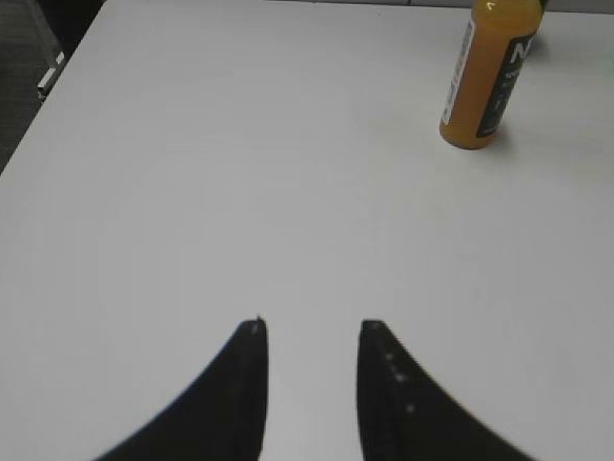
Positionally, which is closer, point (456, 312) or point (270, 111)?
point (456, 312)

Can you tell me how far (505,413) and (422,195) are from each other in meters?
0.197

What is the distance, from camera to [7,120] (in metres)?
1.569

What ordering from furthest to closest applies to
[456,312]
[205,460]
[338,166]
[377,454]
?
1. [338,166]
2. [456,312]
3. [377,454]
4. [205,460]

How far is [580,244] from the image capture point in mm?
428

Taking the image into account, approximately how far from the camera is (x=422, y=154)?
19.72 inches

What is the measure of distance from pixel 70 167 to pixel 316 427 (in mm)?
341

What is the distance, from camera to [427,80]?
57.5cm

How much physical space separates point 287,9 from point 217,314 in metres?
0.458

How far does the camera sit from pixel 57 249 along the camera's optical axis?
1.433 ft

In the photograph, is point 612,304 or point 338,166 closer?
point 612,304

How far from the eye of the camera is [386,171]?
48.8cm

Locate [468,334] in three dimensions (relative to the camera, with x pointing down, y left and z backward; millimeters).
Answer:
(76, -118, -380)

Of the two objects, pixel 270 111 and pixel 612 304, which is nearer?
pixel 612 304

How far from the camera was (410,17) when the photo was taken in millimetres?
660

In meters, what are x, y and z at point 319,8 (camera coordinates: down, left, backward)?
(-0.292, -0.016, -0.680)

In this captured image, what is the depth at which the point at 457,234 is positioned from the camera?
43.8 cm

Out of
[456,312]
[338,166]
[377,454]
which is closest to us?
[377,454]

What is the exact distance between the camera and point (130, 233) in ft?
1.465

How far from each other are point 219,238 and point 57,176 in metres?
0.180

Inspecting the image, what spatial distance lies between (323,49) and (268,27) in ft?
0.288

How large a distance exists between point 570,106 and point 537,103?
32 mm

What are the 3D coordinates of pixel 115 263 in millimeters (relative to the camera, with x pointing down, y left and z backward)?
(27, 158, -427)
